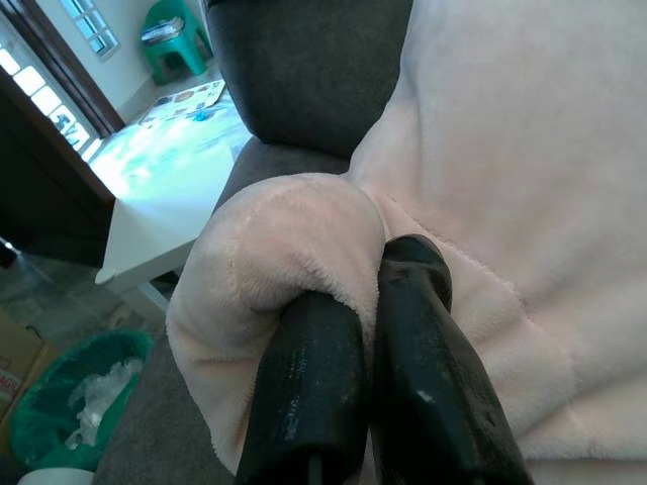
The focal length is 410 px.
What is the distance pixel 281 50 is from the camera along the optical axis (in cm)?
47.4

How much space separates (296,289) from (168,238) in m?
0.87

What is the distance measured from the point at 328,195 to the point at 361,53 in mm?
427

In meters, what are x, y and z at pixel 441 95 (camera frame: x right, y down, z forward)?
(0.032, -0.040, 0.114)

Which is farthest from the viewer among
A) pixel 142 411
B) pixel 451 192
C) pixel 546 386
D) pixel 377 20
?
pixel 377 20

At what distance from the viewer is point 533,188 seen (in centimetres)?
10.5

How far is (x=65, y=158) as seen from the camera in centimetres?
97.0

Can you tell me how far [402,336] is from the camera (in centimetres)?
6.1

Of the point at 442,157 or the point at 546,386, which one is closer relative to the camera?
the point at 546,386

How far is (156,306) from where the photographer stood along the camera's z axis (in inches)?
36.70

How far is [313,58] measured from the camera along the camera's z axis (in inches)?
18.35

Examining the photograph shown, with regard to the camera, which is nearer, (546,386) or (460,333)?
(460,333)

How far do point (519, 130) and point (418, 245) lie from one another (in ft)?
0.15

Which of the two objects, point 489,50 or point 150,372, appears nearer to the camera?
point 489,50

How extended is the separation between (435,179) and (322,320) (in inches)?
2.39

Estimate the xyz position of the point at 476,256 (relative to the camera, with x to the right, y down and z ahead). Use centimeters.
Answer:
(3.7, 0.4, 10.2)

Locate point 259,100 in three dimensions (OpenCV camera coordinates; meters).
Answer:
(-0.085, -0.175, 0.514)

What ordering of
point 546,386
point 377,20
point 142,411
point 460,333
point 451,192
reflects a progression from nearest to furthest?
point 460,333 < point 546,386 < point 451,192 < point 142,411 < point 377,20

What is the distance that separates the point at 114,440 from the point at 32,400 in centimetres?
67.2

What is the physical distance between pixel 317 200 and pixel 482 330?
48mm

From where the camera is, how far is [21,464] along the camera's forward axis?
0.68 metres

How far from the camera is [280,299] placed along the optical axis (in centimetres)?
7.0

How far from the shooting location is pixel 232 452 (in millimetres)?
95
